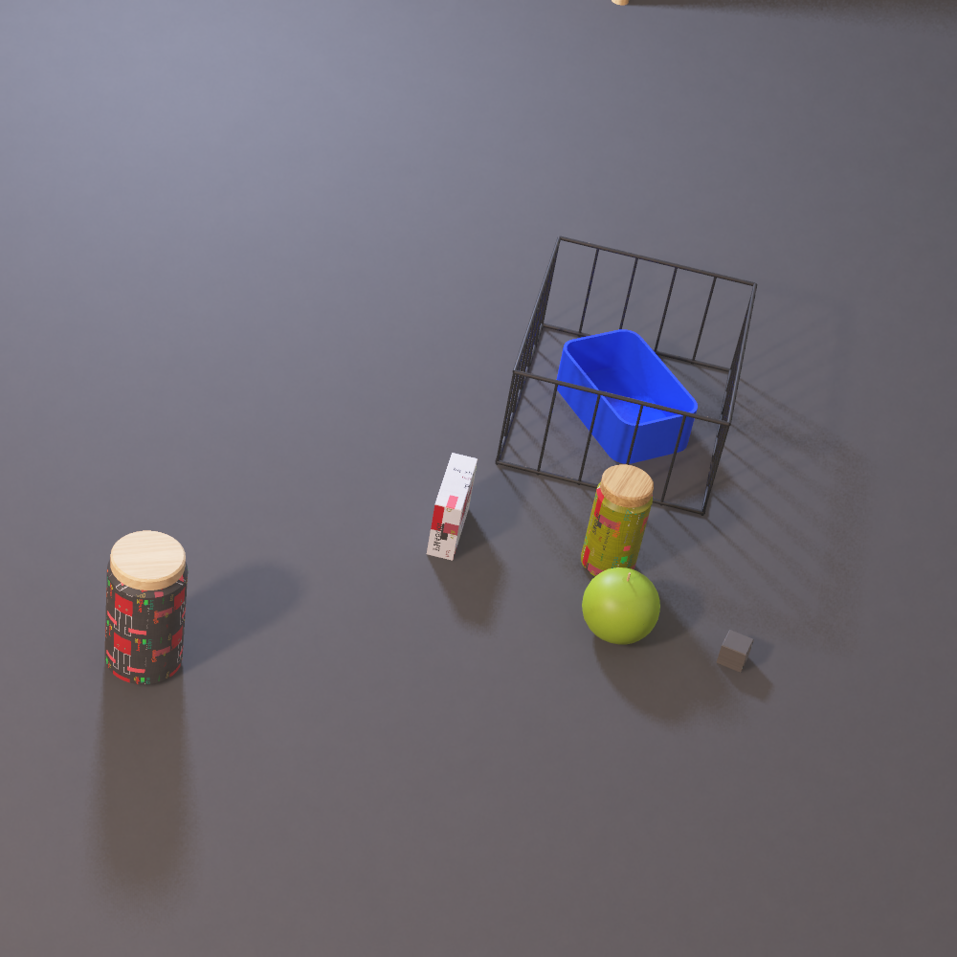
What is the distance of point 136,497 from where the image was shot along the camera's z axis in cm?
220.3

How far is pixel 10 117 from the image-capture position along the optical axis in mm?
2726

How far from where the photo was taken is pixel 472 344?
2491 mm

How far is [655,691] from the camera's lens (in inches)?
82.40

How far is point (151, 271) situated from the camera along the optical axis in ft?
8.242

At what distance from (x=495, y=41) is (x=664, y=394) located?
874 millimetres

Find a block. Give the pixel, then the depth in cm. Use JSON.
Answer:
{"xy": [735, 651], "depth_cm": 211.5}

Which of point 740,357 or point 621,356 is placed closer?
point 740,357

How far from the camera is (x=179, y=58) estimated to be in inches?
114.17

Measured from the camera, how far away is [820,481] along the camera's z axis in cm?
238.7

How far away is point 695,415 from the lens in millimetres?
2223

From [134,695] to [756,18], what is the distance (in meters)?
1.756

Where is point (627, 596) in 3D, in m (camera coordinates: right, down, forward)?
(0.154, 0.122, 2.089)

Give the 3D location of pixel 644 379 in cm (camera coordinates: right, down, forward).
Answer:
(20.2, -12.1, 246.1)

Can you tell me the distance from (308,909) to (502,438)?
26.34 inches

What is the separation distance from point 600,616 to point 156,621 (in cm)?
46.3

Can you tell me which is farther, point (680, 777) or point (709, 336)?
point (709, 336)

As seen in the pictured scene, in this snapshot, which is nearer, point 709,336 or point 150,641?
point 150,641
